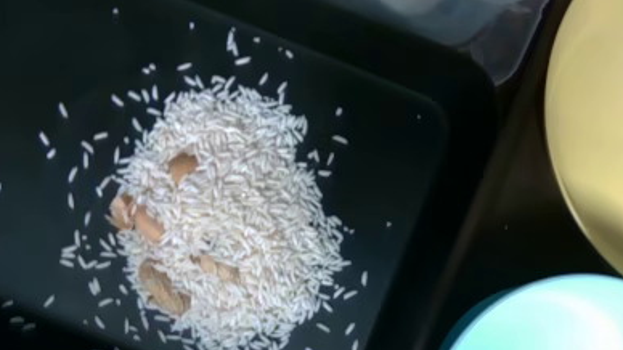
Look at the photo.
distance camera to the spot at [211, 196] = 225 millimeters
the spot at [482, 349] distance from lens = 231 millimeters
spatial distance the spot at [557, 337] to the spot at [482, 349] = 36 millimeters
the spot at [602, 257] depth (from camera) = 221 millimeters
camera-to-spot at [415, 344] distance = 204 millimeters
